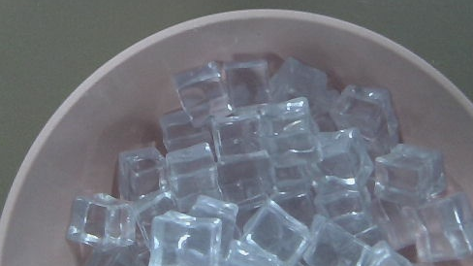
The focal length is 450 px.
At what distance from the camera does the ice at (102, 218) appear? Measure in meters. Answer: about 0.210 meters
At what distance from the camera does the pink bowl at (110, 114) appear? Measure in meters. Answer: about 0.199 meters
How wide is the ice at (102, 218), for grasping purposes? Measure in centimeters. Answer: about 2.9 centimeters
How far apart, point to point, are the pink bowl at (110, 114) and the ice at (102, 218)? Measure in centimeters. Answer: about 5.2 centimeters
